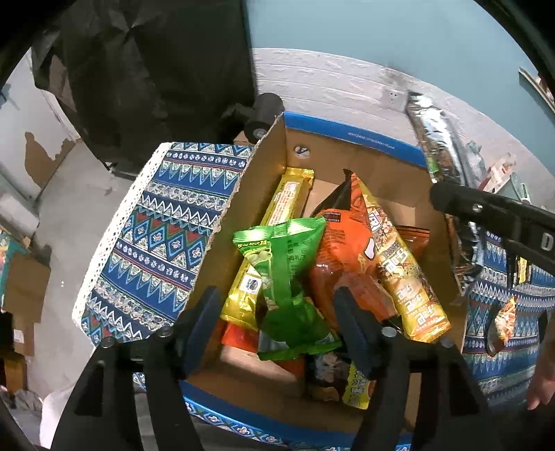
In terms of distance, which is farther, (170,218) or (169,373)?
(170,218)

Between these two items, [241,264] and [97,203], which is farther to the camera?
[97,203]

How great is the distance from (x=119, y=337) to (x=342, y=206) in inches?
11.49

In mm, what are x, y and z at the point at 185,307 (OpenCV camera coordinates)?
(-59, 48, 123)

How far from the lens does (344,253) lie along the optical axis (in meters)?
0.16

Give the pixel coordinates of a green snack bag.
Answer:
[284, 271]

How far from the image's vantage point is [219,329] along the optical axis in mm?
183

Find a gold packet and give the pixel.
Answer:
(409, 277)

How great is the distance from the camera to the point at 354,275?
148 mm

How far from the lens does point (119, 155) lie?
576 millimetres

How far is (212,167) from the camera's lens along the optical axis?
0.31 meters

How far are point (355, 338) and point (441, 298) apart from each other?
5.57 inches

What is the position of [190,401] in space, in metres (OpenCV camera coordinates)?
(-0.055, 0.107, 0.096)

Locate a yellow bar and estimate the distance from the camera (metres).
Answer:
(284, 201), 0.228 metres

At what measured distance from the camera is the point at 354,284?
5.67 inches

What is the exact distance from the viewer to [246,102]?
2.043 feet

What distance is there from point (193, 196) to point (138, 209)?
0.10 m

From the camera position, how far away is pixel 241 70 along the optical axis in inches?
20.25

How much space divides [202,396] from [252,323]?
3.01 inches

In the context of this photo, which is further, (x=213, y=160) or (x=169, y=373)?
(x=213, y=160)

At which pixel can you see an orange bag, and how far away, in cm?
(343, 239), 16.6 cm
